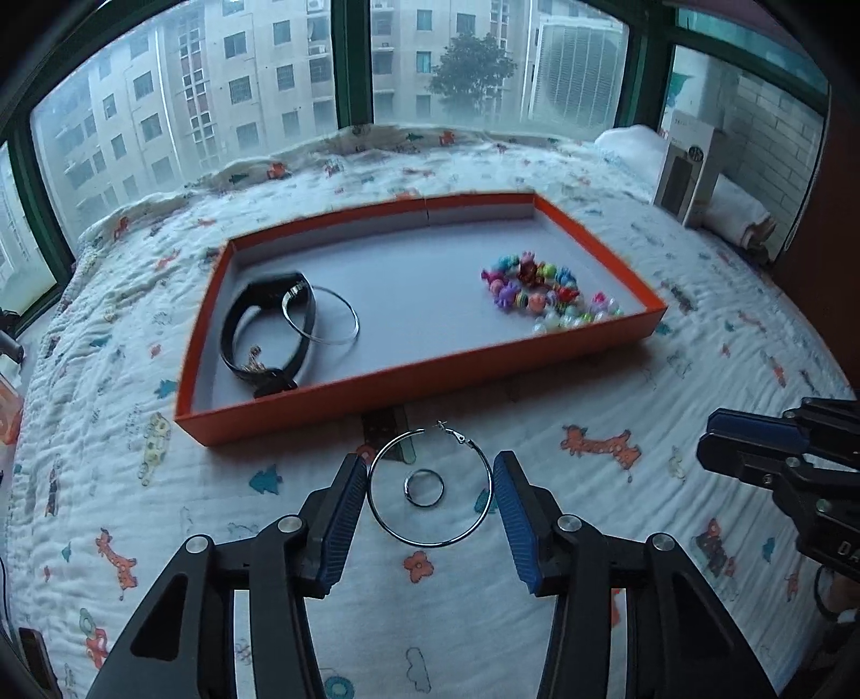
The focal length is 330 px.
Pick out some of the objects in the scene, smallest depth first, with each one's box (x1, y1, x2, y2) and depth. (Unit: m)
colorful bead bracelet: [481, 252, 622, 334]; 0.199 m
black fitness band: [221, 272, 316, 398]; 0.206 m

